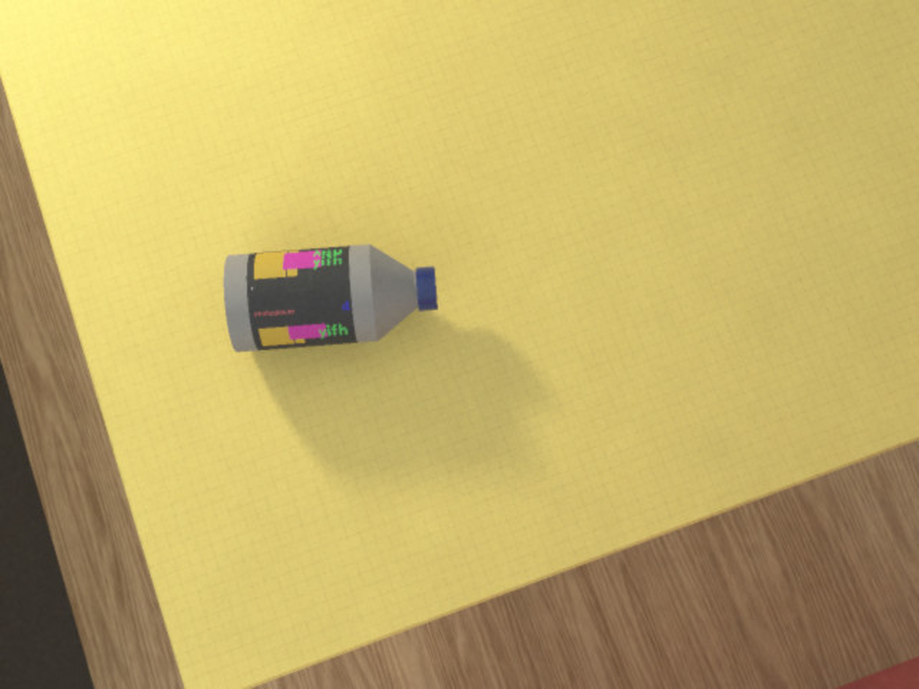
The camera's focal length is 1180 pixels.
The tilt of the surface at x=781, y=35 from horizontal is 0°.
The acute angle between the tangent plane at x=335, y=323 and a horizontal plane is 50°.
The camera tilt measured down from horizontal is 77°.
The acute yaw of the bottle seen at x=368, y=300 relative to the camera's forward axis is 84°.
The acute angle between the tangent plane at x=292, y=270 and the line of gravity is 70°.
